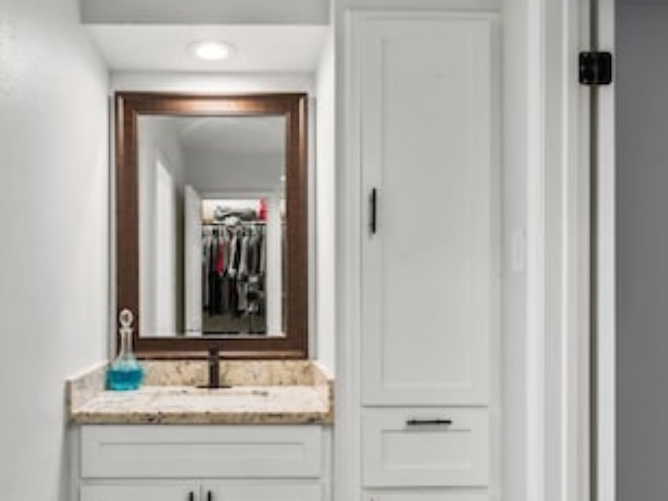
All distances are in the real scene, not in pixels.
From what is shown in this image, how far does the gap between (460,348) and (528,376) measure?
30 centimetres

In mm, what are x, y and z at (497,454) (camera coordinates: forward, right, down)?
(2565, 528, 666)

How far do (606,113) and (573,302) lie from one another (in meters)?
0.53

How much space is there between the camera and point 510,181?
2.54m

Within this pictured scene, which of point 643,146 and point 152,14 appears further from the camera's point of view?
point 643,146

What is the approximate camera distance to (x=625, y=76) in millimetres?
3602

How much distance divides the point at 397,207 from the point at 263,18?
34.3 inches

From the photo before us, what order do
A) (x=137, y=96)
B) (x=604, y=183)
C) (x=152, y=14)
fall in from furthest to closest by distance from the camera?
(x=137, y=96) > (x=152, y=14) > (x=604, y=183)

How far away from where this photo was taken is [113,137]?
3.28 metres

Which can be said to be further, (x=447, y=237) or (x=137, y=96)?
(x=137, y=96)

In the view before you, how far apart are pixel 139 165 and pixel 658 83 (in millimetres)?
2289

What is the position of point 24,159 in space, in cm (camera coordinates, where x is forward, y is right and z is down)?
(201, -82, -24)

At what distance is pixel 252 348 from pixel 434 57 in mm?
1416

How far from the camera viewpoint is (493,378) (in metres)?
2.58

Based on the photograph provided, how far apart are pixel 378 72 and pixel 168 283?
1302 millimetres

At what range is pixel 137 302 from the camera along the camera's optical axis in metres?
3.24

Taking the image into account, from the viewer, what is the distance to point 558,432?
2192 millimetres

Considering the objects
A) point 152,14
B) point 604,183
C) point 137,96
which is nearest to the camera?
point 604,183

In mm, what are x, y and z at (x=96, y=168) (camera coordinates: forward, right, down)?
(3020, -936, -323)

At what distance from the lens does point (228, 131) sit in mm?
3373

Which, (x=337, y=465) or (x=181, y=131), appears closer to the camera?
(x=337, y=465)

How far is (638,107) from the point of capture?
3589 millimetres

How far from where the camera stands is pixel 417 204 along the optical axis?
2.60 meters
